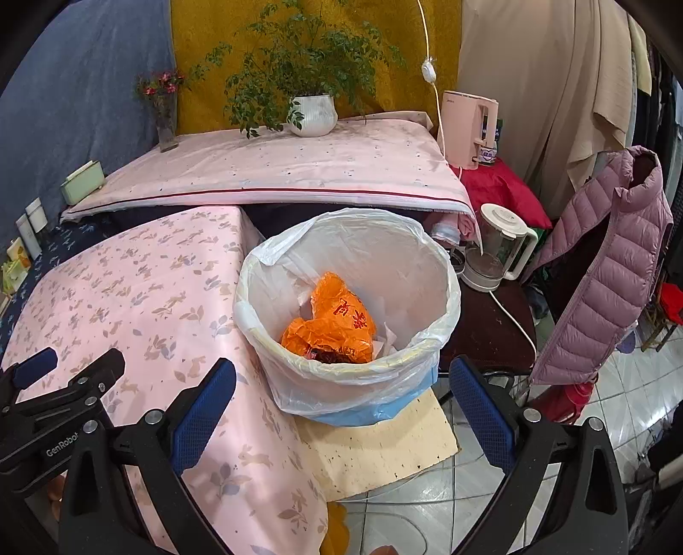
Input: Am I right that the blender jug at (497, 252) is closer to the camera than the flower vase at (164, 120), or not? Return a boolean.
Output: true
Input: The potted plant at (312, 113) vs the white plastic bag at (431, 308): how much deeper into the scene is the first?
Output: approximately 32.7 centimeters
Input: What's the range from the camera to the pink kettle at (470, 126)?
Output: approximately 60.7 centimeters
Input: Need depth of the surface at (357, 443) from the camera.
Output: approximately 38.3 centimeters
Input: Which object, the surface at (187, 410) or the surface at (388, 270), has more distance to the camera?
Output: the surface at (388, 270)
Input: how far away is the foam board at (384, 444) from the camera in this shot
Output: approximately 38.0 centimeters
